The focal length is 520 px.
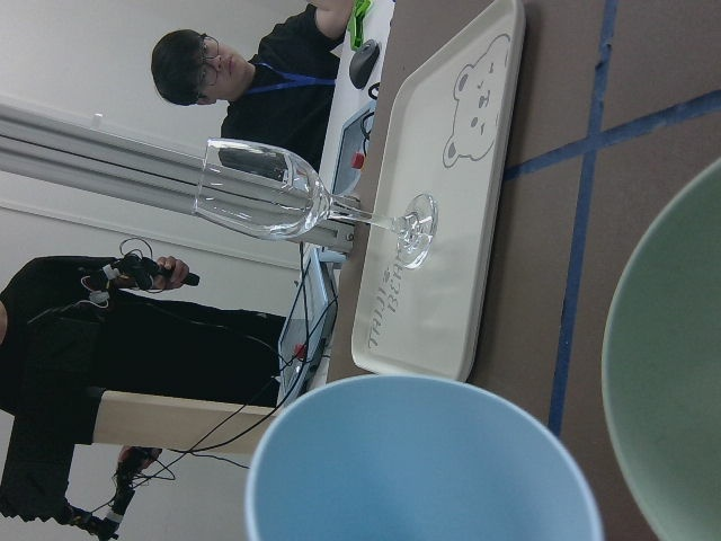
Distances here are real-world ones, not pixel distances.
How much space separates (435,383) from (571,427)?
0.13 meters

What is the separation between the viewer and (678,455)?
175 millimetres

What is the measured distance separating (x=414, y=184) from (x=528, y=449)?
37.9 cm

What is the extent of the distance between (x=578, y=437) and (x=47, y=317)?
1107 mm

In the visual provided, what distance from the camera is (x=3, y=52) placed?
2.17 metres

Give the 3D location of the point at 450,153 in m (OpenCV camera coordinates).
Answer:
(0.077, -0.103, 0.453)

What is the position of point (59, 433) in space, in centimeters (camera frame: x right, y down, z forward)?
(-61.7, 32.7, 106.8)

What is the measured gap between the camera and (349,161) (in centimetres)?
100.5

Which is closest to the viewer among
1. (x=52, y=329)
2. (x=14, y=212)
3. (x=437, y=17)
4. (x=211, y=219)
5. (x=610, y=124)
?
(x=610, y=124)

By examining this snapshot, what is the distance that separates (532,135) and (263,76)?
4.159 ft

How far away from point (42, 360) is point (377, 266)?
0.86 metres

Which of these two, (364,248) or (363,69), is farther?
(363,69)

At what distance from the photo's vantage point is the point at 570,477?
0.15 m

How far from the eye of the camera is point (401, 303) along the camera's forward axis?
0.48m

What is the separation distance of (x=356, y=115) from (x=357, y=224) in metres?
0.46

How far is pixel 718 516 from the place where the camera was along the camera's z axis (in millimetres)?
160

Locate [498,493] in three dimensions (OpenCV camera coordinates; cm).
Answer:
(4.4, 7.1, 16.9)

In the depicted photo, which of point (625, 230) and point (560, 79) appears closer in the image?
point (625, 230)

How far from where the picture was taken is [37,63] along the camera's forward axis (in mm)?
2211

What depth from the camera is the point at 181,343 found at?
4.765 ft

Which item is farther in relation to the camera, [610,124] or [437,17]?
[437,17]

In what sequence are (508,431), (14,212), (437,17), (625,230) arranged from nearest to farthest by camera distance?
(508,431) < (625,230) < (437,17) < (14,212)

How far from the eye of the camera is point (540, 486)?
15.7 centimetres
